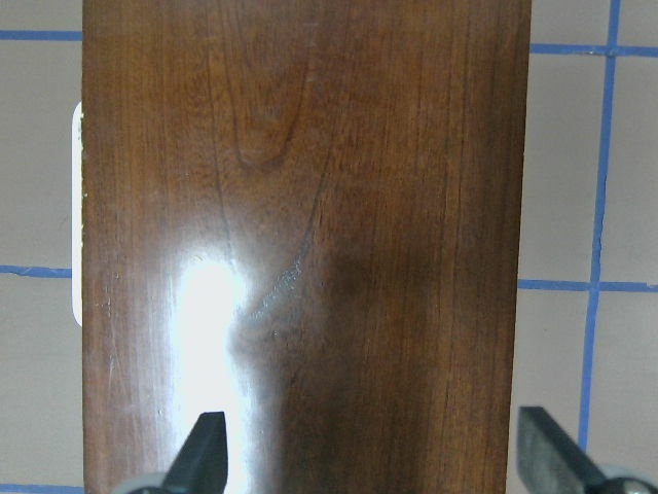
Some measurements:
the spot at pixel <638, 327> depth:
50 cm
the spot at pixel <409, 463> distance to camera:
29 cm
the spot at pixel <207, 126> depth estimate:
28 cm
the spot at pixel <564, 63> distance to camera:
48 cm
distance camera to the spot at pixel <374, 473>:
29 cm
the spot at pixel <174, 369> z distance from camera:
29 cm
est. distance the spot at pixel <207, 126> to the spot at pixel <374, 473>:
23 cm
